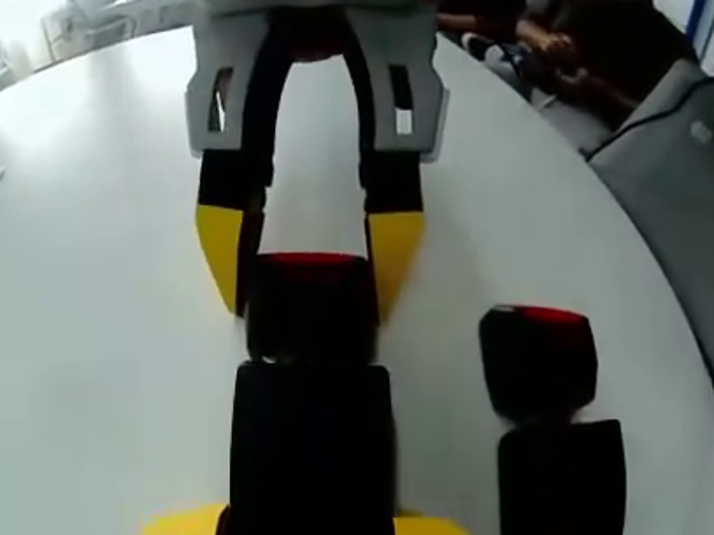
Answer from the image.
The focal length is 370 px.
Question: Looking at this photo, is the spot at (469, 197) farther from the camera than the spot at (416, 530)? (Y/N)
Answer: Y

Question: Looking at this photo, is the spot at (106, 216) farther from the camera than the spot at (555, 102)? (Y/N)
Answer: N

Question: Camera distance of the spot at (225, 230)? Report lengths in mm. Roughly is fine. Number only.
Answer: 139

